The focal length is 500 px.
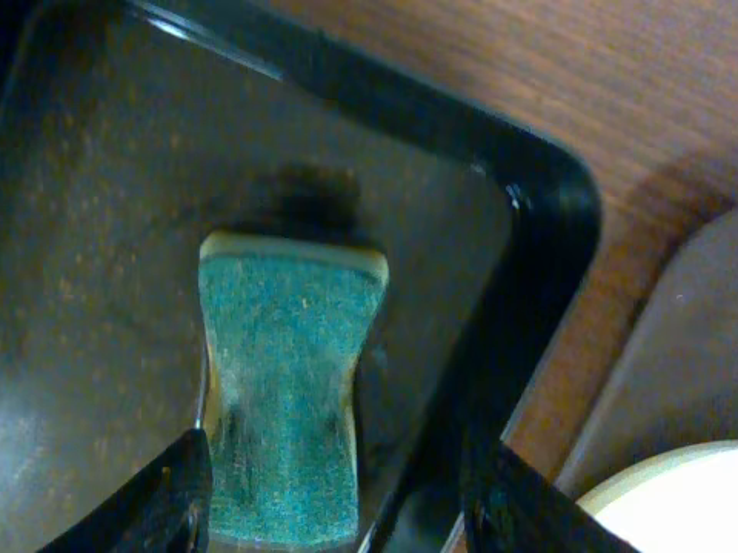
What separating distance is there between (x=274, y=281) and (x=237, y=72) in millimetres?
72

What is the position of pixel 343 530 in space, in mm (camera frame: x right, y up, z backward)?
(-8, -80, -155)

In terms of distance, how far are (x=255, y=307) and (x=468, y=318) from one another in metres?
0.077

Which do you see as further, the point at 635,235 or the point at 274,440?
the point at 635,235

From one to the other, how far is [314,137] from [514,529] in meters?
0.131

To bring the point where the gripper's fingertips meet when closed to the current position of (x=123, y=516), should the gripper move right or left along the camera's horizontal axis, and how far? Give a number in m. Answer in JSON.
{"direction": "left", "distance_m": 0.025}

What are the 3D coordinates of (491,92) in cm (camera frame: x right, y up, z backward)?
(4.1, 6.2, -17.0)

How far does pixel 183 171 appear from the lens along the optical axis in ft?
0.531

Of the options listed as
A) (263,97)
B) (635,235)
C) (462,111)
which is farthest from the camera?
(635,235)

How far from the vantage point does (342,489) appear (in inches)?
6.07

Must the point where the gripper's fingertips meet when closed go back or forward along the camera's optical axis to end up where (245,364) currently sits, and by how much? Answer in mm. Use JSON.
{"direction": "forward", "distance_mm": 49}

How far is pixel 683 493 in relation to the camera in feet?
0.625

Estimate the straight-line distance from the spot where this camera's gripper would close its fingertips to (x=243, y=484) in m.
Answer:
0.069

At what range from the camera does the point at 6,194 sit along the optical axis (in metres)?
0.156

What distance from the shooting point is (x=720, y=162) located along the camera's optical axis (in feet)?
0.597

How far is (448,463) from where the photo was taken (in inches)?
6.58

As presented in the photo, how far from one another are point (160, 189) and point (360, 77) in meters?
0.075

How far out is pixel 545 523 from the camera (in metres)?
0.062

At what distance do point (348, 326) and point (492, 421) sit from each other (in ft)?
0.168

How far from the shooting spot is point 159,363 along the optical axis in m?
0.169

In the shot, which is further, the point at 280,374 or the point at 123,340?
the point at 123,340

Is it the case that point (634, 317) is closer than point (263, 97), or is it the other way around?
point (263, 97)

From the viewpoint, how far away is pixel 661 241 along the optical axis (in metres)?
0.183

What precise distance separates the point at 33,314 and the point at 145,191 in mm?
57

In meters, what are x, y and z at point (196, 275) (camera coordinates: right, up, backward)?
(-0.059, 0.000, -0.167)

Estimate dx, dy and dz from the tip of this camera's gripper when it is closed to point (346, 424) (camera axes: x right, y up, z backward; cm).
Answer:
(-0.1, -1.2, -6.0)

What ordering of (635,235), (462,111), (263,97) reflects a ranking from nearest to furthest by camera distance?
(462,111) → (263,97) → (635,235)
